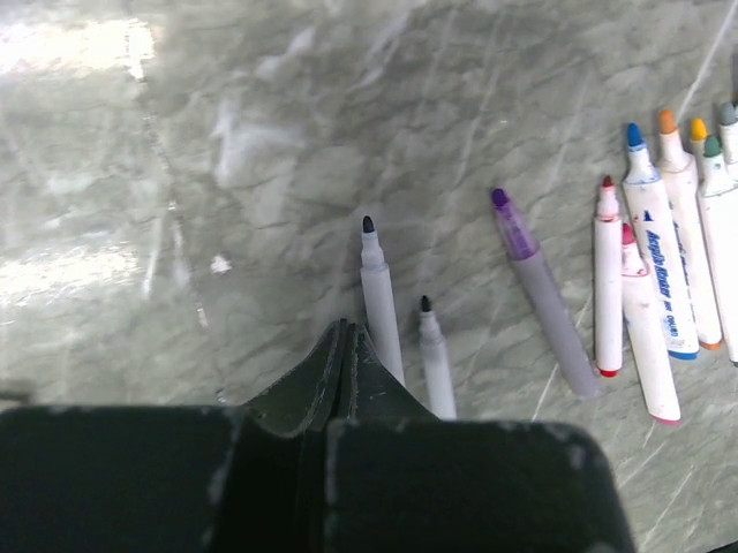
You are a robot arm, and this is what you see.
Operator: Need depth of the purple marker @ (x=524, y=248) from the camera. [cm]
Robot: Roughly 15.0 cm
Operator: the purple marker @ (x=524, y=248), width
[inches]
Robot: Roughly 0.4 in
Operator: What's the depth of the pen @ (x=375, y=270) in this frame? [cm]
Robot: Roughly 14.2 cm
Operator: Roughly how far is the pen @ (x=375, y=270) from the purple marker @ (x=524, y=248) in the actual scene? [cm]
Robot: Roughly 5.1 cm
